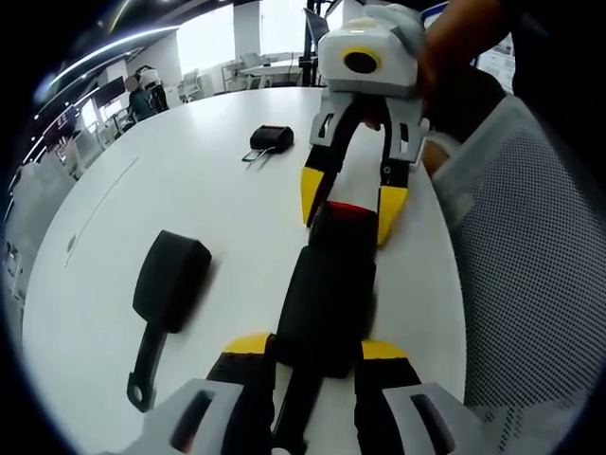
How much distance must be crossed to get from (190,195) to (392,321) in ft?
0.803

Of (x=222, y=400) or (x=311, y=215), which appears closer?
(x=222, y=400)

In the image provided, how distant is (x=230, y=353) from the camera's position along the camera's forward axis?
0.081 metres

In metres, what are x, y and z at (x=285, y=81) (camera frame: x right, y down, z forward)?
(-0.336, -1.922, 1.842)

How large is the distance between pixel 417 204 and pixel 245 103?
1.593ft

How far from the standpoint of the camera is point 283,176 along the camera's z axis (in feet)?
0.711

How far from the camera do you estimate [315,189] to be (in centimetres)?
16.3

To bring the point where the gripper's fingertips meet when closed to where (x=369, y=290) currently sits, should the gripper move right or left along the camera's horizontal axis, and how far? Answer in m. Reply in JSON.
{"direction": "right", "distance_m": 0.032}

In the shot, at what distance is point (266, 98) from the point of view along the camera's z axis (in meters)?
0.439

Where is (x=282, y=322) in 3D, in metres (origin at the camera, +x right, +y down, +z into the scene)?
(-0.018, 0.048, 0.111)

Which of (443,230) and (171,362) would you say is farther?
(443,230)

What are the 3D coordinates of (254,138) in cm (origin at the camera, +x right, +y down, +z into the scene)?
(-7.9, -13.7, 23.5)

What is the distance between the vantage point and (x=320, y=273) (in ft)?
0.397

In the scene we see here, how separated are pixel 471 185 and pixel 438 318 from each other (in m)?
0.166

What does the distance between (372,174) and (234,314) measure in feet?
0.672

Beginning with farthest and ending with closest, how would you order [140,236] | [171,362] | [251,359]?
[140,236] → [171,362] → [251,359]

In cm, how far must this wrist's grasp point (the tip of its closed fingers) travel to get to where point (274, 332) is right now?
3.2

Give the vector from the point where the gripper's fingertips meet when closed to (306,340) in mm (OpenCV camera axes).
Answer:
(-7, -3, -14)

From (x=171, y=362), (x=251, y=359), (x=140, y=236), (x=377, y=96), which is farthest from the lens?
(x=140, y=236)

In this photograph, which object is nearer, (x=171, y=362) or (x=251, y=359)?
(x=251, y=359)

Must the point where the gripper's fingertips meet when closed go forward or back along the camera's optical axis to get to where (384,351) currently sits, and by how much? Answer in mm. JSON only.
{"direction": "back", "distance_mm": 26}

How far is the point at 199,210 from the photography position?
18.9 cm

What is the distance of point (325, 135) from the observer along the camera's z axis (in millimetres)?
161

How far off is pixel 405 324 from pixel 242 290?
12.5 centimetres

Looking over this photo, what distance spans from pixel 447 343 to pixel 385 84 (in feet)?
0.677

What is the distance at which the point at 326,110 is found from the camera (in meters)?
0.154

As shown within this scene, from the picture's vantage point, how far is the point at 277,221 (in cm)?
18.0
